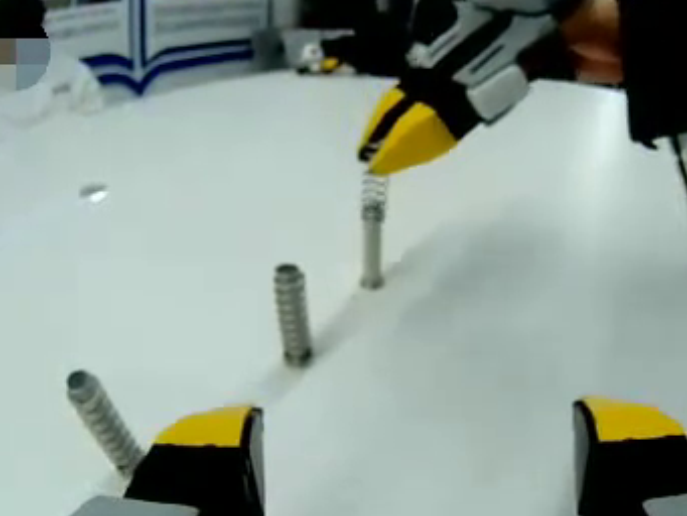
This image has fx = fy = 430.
From this vantage point, how far off is the surface at (x=434, y=49)?
(A) 25 centimeters
(B) 35 centimeters

A

From this vantage point, how far off is the surface at (x=389, y=127)?
(A) 25 centimeters
(B) 13 centimeters

A

From this vantage point, how far off is the surface at (x=518, y=303)?
(A) 26 centimeters
(B) 57 centimeters

A

From this vantage point, how far off is the surface at (x=581, y=238)?
(A) 68 centimeters
(B) 33 centimeters

B

From this vantage point, how far off is the surface at (x=637, y=289)?
(A) 26 centimeters
(B) 17 centimeters
(C) 41 centimeters

A

From this vantage point, how far off is the surface at (x=430, y=115)?
(A) 12 centimeters
(B) 21 centimeters
(C) 37 centimeters
(D) 66 centimeters

B

Compute the depth of the surface at (x=407, y=105) in camera coordinates.
(A) 24 centimeters
(B) 75 centimeters
(C) 51 centimeters
(D) 35 centimeters

A

The surface at (x=434, y=49) from the surface at (x=581, y=238), distance?
(A) 21 centimeters
(B) 38 centimeters

A

